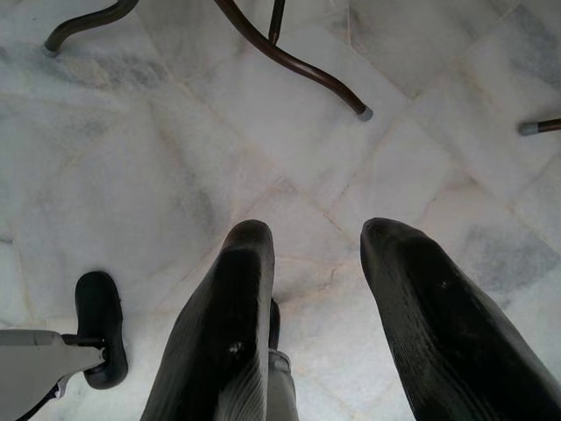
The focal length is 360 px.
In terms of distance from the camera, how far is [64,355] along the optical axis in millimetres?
461

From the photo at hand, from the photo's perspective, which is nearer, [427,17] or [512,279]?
[512,279]

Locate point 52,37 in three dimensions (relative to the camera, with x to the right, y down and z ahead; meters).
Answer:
(-0.419, -0.311, 0.643)

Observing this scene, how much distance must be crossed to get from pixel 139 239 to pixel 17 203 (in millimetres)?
235

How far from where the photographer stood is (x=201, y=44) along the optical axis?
2.339 ft

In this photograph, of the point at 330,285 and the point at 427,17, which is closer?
the point at 330,285

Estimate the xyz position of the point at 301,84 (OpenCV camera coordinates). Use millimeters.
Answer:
(42, -246, 711)

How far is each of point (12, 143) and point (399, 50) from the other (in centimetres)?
78.9

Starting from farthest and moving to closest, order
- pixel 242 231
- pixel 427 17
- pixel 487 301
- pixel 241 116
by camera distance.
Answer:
pixel 427 17 → pixel 241 116 → pixel 242 231 → pixel 487 301

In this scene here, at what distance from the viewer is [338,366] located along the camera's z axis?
2.069 ft

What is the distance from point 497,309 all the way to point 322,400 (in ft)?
2.120

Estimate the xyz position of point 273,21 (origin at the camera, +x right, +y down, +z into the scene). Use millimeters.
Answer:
(-12, -306, 579)

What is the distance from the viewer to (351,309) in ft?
2.118

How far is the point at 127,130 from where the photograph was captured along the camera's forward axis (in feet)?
2.227

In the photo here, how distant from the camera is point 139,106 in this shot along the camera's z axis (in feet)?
2.254

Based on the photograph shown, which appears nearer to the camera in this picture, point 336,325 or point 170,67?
point 336,325

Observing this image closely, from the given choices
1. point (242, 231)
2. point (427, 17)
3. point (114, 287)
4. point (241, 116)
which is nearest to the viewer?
point (242, 231)

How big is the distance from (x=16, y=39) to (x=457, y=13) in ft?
3.018

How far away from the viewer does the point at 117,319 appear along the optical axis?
60.9cm

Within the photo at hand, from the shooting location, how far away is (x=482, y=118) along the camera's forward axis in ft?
2.372

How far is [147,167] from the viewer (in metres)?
0.669

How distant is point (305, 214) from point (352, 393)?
0.330 metres

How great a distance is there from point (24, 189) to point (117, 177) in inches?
6.71
